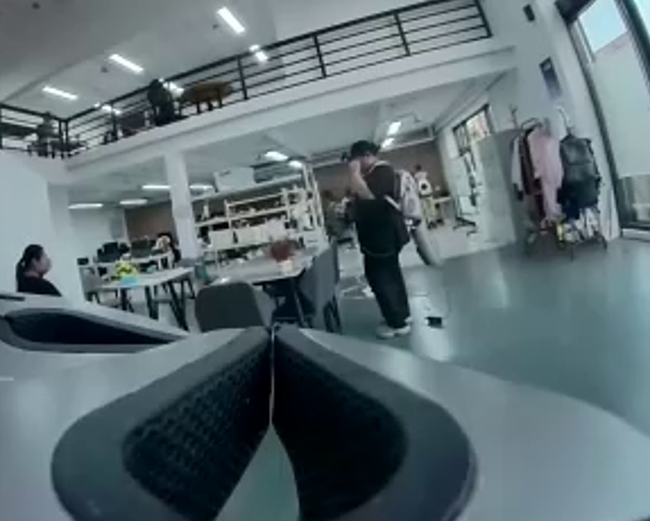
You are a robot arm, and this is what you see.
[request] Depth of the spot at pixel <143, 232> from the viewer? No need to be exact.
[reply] ~7.8 meters
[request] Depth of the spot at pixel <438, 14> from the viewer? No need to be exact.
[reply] ~4.1 meters
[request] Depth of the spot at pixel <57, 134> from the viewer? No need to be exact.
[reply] ~5.0 meters
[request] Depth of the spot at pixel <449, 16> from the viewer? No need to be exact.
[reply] ~4.1 meters
